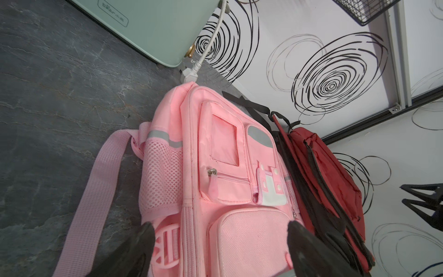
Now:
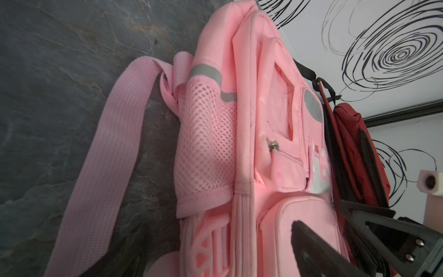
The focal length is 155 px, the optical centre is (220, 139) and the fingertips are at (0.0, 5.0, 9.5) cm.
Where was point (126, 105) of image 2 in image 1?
[108, 161]
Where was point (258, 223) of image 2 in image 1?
[207, 229]
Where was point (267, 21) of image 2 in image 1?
[205, 90]
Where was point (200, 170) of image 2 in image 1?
[152, 193]
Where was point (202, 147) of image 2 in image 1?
[153, 179]
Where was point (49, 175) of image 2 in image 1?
[59, 210]
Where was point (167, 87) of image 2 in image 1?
[135, 145]
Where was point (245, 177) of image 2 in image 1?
[188, 195]
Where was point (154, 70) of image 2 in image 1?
[126, 135]
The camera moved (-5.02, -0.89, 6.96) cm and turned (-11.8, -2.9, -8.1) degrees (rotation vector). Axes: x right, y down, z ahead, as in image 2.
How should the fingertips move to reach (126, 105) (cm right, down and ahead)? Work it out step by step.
Match in image 1: (108, 161)
Lens distortion: small
Without the rotation = (108, 161) rotated by (11.8, 2.9, 8.1) degrees = (120, 114)
Parallax in y = 114 - 105 = 9 px, too small to triangulate
Depth by eye ≈ 10.7 cm
Right of the camera = (x - centre x) · depth / focal length = (126 - 220) · 10.7 / 155 = -6.5 cm
Down from the camera = (y - centre y) · depth / focal length = (105 - 139) · 10.7 / 155 = -2.3 cm
From the fingertips = (right, down, depth) - fingertips = (-6.5, -2.3, 10.7) - (0.0, 5.0, 9.5) = (-6.5, -7.3, 1.2) cm
Between the fingers? no
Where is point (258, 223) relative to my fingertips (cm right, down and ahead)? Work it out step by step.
Match in image 1: (207, 229)
Lens distortion: small
Without the rotation = (207, 229) rotated by (11.8, 2.9, 8.1) degrees = (206, 188)
Parallax in x = 206 - 258 = -52 px
Pixels from centre = 206 - 220 = -14 px
Depth = (focal length · move right - pixels from centre · move ahead) / parallax = (155 · (-5.02) - (-14) · 6.96) / (-52) = (-778.1 - (-97.44)) / (-52) = -680.66 / (-52) = 13.1 cm
Right of the camera ≈ 3.2 cm
Down from the camera ≈ 6.6 cm
From the fingertips = (right, down, depth) - fingertips = (3.2, 6.6, 13.1) - (0.0, 5.0, 9.5) = (3.2, 1.6, 3.6) cm
Between the fingers? no
